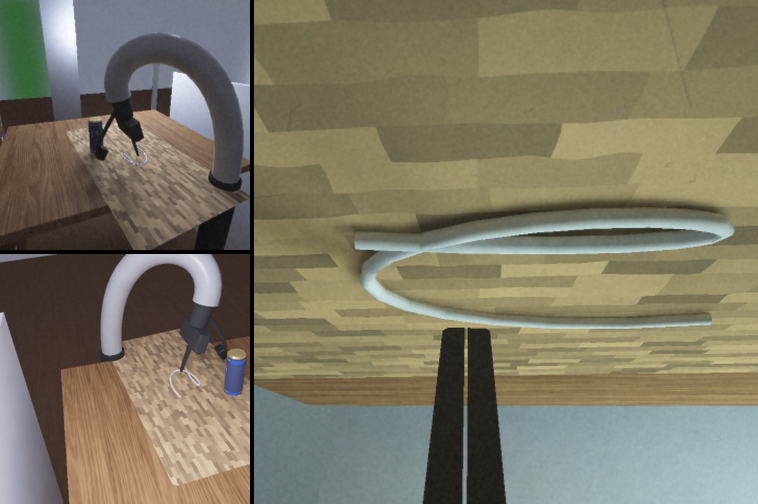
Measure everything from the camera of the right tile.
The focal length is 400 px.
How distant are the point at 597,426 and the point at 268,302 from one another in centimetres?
56.5

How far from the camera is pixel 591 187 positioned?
92 millimetres

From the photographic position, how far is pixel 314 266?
12.2 centimetres

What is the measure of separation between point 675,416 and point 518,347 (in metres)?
0.515

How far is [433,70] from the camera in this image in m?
0.063

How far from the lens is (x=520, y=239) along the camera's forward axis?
0.355ft

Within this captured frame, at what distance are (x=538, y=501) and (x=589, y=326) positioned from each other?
1.597 feet

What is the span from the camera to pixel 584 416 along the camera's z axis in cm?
60.9

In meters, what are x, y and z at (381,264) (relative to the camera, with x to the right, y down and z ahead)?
(-0.036, 0.004, 0.112)

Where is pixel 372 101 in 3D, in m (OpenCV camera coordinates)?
(-0.023, -0.026, 0.067)

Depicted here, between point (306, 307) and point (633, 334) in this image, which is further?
point (633, 334)

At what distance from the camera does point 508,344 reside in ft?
0.710

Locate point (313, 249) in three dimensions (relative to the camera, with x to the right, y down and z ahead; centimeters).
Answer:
(-5.6, -0.1, 11.2)

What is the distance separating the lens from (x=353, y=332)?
188 mm

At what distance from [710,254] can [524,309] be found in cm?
7.1

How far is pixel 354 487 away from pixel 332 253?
0.542 metres

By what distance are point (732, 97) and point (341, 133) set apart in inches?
2.73

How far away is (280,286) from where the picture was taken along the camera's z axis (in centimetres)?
13.5

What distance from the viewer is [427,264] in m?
0.124
